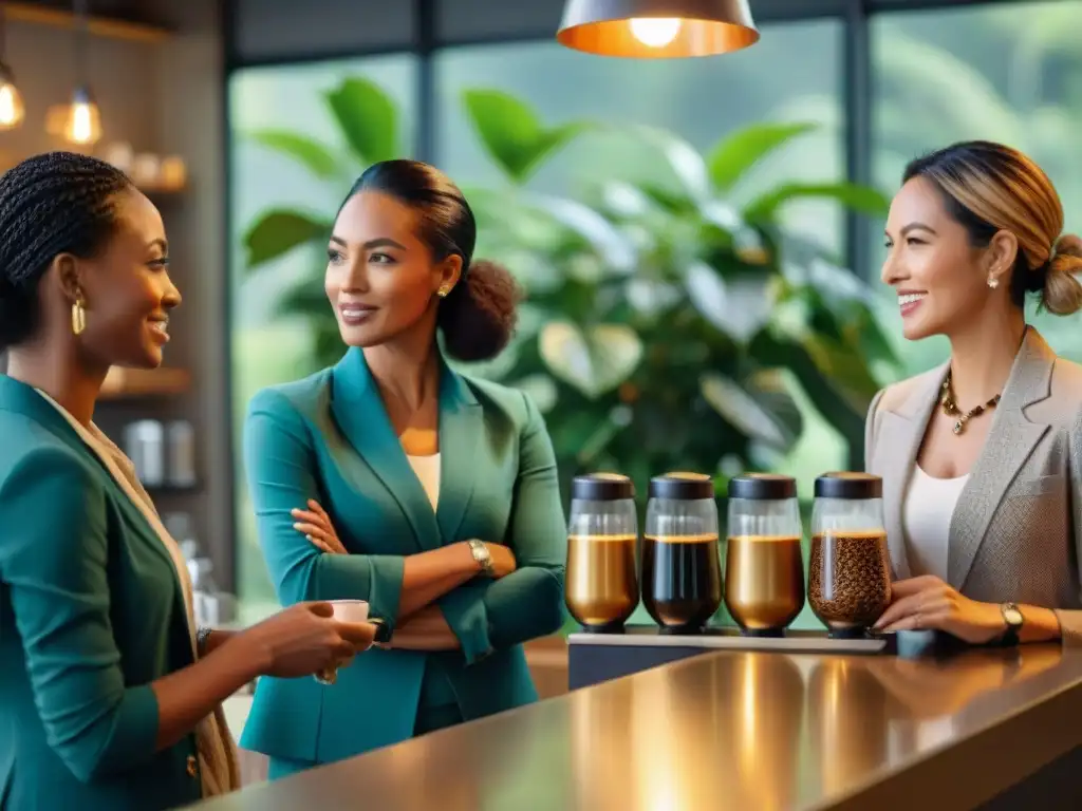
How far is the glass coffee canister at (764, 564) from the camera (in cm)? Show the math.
Opposite edges: (765, 473), (764, 635)
Real span ~ 24.6 cm
Span in pixels = sqrt((765 - 764)**2 + (635 - 473)**2) = 162 px
Focal length ~ 1630 px
Depth = focal length * real span / span in pixels = 1630 * 24.6 / 162 = 247.5 cm
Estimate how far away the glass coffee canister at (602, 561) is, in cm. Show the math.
Opposite edges: (603, 472), (602, 631)
Real span ~ 24.3 cm
Span in pixels = sqrt((603 - 602)**2 + (631 - 472)**2) = 159 px
Depth = focal length * real span / span in pixels = 1630 * 24.3 / 159 = 249.1 cm
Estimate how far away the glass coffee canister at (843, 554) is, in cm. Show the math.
Opposite edges: (849, 471), (849, 636)
Real span ~ 24.8 cm
Span in pixels = 636 - 471 = 165 px
Depth = focal length * real span / span in pixels = 1630 * 24.8 / 165 = 245.0 cm
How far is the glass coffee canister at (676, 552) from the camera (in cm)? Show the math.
Opposite edges: (681, 471), (681, 633)
Real span ~ 24.9 cm
Span in pixels = 633 - 471 = 162 px
Depth = focal length * real span / span in pixels = 1630 * 24.9 / 162 = 250.5 cm
